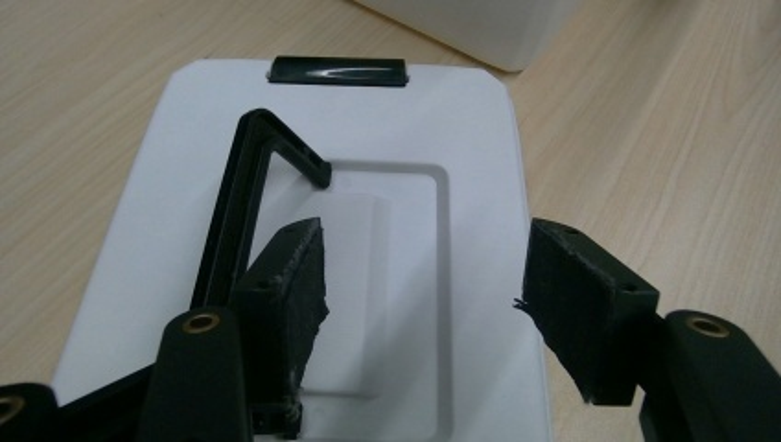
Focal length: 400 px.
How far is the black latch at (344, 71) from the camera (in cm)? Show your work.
Physical size ≈ 6.7 cm
Edge pixels: (271, 69), (406, 73)
Size in the image = √((406 - 271)² + (73 - 69)²) = 135 px
Distance = focal length · physical size / size in the image = 400 · 6.7 / 135 = 19.9 cm
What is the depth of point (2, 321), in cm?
17.6
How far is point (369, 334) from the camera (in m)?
0.149
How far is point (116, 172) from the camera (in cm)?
20.9
